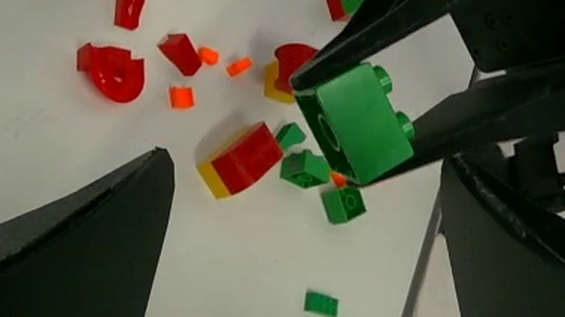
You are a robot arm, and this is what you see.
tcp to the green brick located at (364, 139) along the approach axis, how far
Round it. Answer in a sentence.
The gripper's remaining advance to be level with the green brick located at (364, 139) is 2 cm.
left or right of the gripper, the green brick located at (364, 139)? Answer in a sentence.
From the hand's current position, the green brick located at (364, 139) is to the right.
